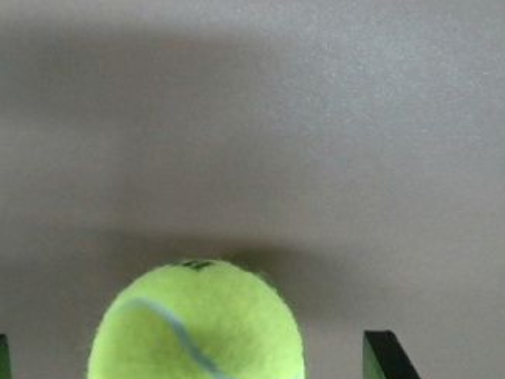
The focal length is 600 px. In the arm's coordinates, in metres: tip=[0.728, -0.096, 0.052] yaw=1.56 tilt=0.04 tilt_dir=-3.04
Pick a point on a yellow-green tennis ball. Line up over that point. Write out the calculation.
Yellow-green tennis ball: at (197, 370)
Going straight down, the gripper lands at: (187, 339)
Gap right in the picture ≈ 0.003 m
Gap up in the picture ≈ -0.008 m
Picture right, in the arm's axes = (cos(yaw), sin(yaw)) = (cos(1.56), sin(1.56)) = (0.011, 1.000)
Picture up, in the arm's axes = (-sin(yaw), cos(yaw)) = (-1.000, 0.011)
Move = gap right × picture right + gap up × picture up = 0.003 × (0.011, 1.000) + (-0.008) × (-1.000, 0.011) = (0.008, 0.003) m
Goal = tip + move = (0.728, -0.096) + (0.008, 0.003) = (0.736, -0.093) m
Distance to move = √(0.008² + 0.003²) = 0.009 m
Already lined up (within 0.02 m)? 0.009 < 0.02, so yes
